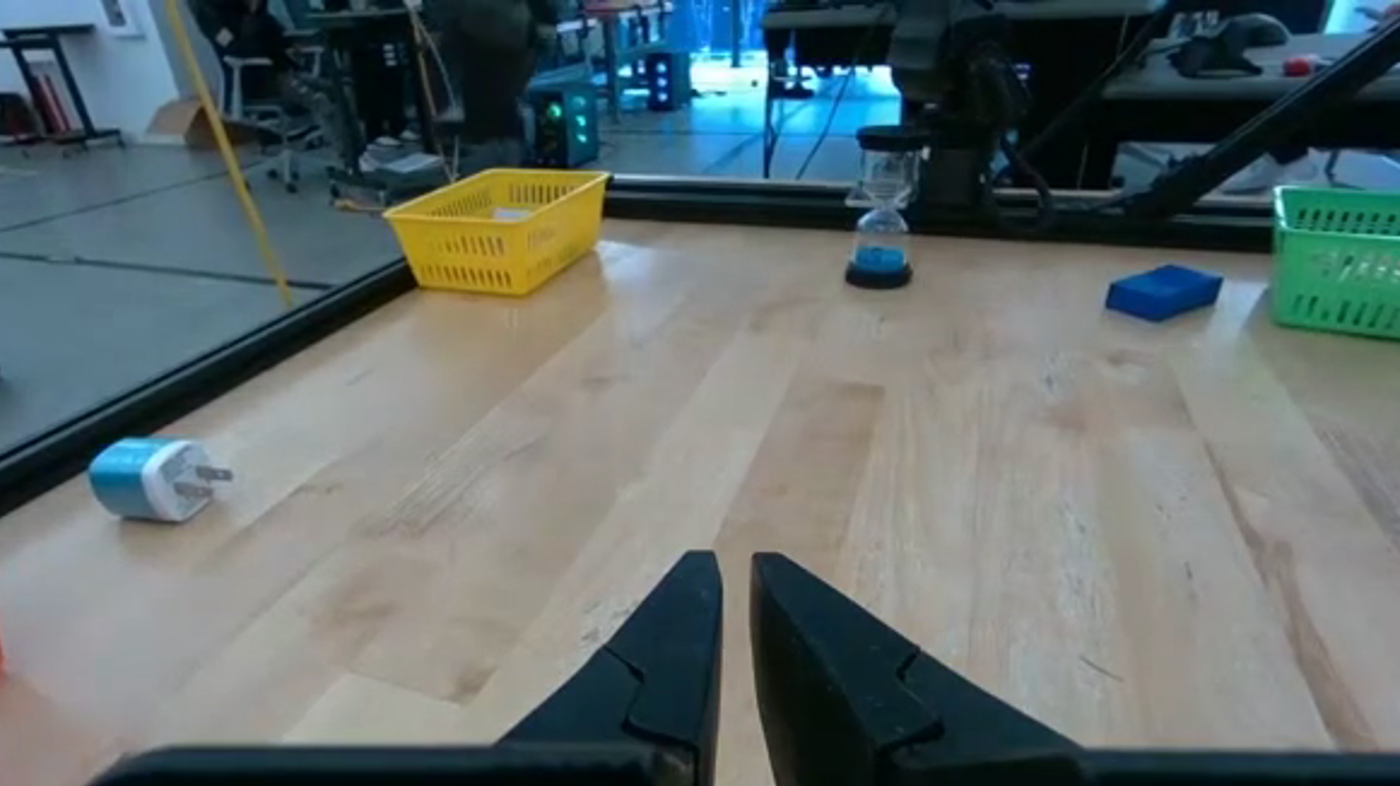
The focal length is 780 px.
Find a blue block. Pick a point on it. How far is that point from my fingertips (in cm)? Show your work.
Where the fingertips would meet: at (731, 578), depth ~ 11.0 cm
Blue block: at (1160, 292), depth ~ 45.4 cm
Forward = object depth - fingertip depth = 45.4 - 11.0 = 34.4 cm
Right of the fingertips ~ 28.4 cm
Down from the fingertips ~ -10.7 cm
Distance = sqrt(forward**2 + right**2 + down**2) = sqrt(34.4**2 + 28.4**2 + (-10.7)**2) = 45.9 cm
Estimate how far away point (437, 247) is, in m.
0.537
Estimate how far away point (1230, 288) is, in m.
0.493
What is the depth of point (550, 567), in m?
0.289
